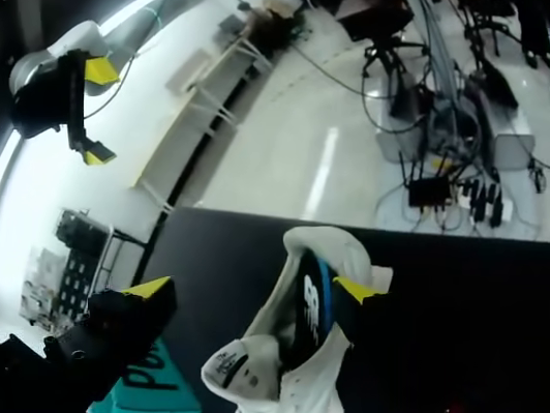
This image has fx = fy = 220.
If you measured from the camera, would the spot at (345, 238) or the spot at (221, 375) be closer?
The spot at (221, 375).
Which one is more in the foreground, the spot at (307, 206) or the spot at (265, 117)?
The spot at (307, 206).
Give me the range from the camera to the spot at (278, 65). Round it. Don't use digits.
Three hundred four centimetres.
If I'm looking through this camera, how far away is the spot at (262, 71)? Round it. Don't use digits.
Three hundred twenty centimetres.
